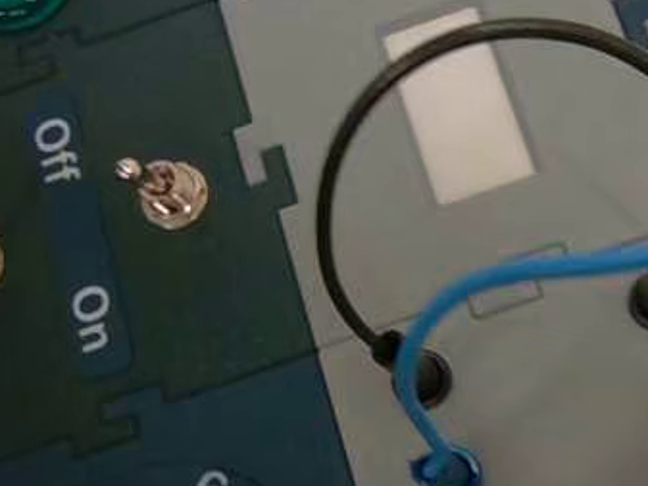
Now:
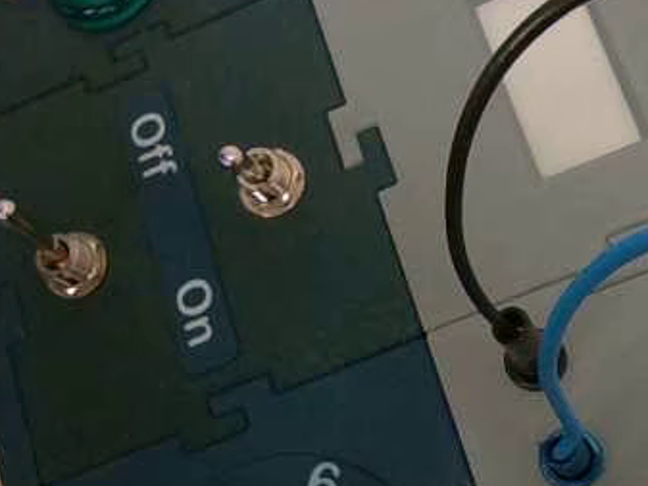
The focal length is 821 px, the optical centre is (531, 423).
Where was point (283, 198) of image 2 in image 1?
[185, 211]
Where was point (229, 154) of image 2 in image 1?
[127, 167]
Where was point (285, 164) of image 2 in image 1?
[188, 177]
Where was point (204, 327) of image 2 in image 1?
[99, 334]
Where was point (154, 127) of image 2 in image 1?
[59, 133]
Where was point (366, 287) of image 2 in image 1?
[262, 301]
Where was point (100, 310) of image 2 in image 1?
out of view
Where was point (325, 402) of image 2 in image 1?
[216, 412]
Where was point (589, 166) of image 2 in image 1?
[483, 196]
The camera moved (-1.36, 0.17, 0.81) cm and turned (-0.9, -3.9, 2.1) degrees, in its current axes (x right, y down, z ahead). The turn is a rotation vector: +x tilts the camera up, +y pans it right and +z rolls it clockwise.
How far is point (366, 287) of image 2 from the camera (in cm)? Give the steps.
Match in image 1: (262, 301)
Lens distortion: small
Without the rotation = (262, 301) rotated by (0.9, 3.9, -2.1) degrees = (318, 299)
Parallax in x = 318 - 366 = -48 px
Pixels from centre = 318 - 531 = -213 px
Depth = (focal length * move right - pixels from centre * move ahead) / parallax = (821 * (-1.36) - (-213) * 0.81) / (-48) = (-1116.56 - (-172.53)) / (-48) = -944.03 / (-48) = 19.7 cm
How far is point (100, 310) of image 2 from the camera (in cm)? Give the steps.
Match in image 1: out of view, so can't triangulate
Estimated depth: about 19.9 cm
